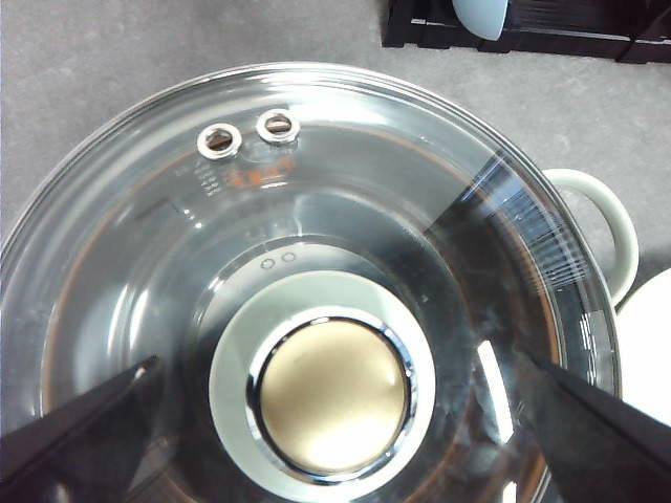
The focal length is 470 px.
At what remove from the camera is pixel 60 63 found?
0.325 metres

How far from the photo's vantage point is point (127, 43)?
33.2 centimetres

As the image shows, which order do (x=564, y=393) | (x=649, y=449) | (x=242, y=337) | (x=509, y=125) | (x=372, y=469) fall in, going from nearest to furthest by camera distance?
(x=649, y=449) → (x=564, y=393) → (x=372, y=469) → (x=242, y=337) → (x=509, y=125)

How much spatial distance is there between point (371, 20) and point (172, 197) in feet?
0.794

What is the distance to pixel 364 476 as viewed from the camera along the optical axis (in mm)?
124

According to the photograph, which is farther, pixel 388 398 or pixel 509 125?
pixel 509 125

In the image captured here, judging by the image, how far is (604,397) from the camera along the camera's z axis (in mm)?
88

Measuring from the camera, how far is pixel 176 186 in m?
0.187

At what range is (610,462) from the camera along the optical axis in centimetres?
7.9

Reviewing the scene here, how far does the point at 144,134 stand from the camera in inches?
7.00

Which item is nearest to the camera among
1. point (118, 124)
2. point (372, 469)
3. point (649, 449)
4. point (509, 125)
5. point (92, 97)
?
point (649, 449)

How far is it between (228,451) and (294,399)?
39 mm

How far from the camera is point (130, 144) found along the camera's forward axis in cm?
17.8

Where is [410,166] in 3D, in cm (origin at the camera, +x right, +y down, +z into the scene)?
(2.7, -3.7, 20.9)

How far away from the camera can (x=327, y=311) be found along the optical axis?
5.11 inches

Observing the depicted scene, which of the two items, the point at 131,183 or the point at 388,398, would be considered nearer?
the point at 388,398

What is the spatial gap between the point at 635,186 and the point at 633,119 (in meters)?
0.053

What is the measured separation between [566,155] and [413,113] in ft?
0.708

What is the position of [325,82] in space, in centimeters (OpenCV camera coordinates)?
(-0.9, -6.6, 18.8)

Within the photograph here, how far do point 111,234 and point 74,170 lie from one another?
0.028 m

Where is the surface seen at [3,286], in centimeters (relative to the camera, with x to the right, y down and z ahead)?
(-12.3, 1.3, 17.0)

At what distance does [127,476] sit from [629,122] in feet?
1.337
